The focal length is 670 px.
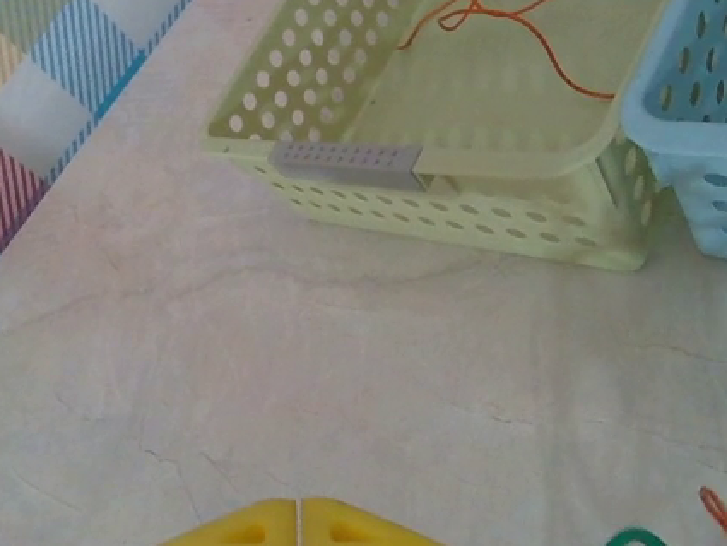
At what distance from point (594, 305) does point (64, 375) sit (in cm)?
34.0

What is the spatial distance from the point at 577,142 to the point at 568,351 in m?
0.10

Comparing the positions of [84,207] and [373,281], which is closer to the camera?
[373,281]

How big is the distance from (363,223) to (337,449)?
117 mm

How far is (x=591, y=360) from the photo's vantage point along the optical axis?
262 millimetres

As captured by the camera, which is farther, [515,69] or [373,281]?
[515,69]

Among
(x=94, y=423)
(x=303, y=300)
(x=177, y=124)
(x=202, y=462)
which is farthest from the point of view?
(x=177, y=124)

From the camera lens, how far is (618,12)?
344 mm

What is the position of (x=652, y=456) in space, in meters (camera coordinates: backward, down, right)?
(-0.234, 0.061, 0.096)

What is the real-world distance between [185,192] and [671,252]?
326 millimetres

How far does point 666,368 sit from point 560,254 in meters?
0.06

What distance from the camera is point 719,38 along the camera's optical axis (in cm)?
23.7

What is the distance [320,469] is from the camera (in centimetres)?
29.6

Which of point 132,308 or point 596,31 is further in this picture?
point 132,308

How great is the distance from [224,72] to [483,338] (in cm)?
35.5

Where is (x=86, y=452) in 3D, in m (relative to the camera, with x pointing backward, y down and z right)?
(-0.383, 0.107, -0.165)

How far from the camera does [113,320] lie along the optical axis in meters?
0.44

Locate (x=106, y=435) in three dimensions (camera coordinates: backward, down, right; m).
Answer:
(-0.381, 0.096, -0.151)

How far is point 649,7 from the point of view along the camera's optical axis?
335mm

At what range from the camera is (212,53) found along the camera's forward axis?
570mm

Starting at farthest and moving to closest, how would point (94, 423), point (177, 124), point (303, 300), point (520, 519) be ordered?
point (177, 124)
point (94, 423)
point (303, 300)
point (520, 519)

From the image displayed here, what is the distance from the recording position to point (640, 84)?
20.8 centimetres

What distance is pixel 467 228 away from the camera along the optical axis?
0.972ft
